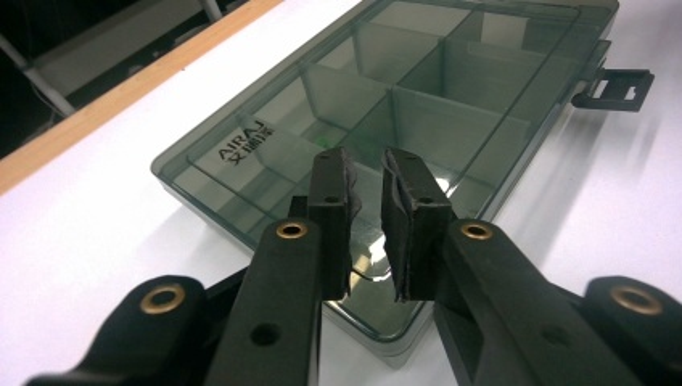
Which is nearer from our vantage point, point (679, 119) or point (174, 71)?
point (679, 119)

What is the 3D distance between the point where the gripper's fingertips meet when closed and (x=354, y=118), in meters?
0.100

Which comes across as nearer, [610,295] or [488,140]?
[610,295]

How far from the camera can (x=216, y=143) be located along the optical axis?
16.0 cm

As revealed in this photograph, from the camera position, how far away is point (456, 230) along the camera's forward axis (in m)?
0.075

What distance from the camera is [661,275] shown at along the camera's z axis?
0.426 ft

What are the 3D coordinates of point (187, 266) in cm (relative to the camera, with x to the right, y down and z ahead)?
(-7.8, 3.7, 17.7)

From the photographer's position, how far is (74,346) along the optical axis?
0.524ft

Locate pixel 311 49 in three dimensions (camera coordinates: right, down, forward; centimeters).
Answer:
(-1.7, -8.4, 20.2)

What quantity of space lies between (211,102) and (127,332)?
248 millimetres

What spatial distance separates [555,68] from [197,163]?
0.161 meters

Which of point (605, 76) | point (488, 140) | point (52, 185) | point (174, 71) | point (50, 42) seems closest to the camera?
point (488, 140)

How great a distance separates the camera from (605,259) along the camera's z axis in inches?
5.42

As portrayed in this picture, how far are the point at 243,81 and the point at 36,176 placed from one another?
0.168 meters

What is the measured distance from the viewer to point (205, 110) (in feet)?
0.878

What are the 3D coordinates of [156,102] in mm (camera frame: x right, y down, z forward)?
(-153, -76, 289)

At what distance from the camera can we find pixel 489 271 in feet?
0.205

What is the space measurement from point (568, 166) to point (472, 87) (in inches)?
2.55

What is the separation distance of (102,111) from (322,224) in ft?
1.174

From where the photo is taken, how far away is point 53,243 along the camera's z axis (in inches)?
8.12

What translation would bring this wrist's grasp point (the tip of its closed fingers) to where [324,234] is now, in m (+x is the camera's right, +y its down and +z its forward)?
(-0.009, 0.014, -0.026)

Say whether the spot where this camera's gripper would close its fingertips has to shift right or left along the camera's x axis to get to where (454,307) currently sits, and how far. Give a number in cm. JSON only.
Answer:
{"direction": "right", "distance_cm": 2.0}

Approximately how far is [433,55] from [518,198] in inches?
3.34

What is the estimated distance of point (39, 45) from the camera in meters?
1.246

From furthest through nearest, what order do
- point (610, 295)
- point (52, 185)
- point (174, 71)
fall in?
point (174, 71) → point (52, 185) → point (610, 295)

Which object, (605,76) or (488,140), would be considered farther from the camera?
(605,76)

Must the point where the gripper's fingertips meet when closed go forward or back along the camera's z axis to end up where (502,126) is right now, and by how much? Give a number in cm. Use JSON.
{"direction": "forward", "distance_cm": 2.5}
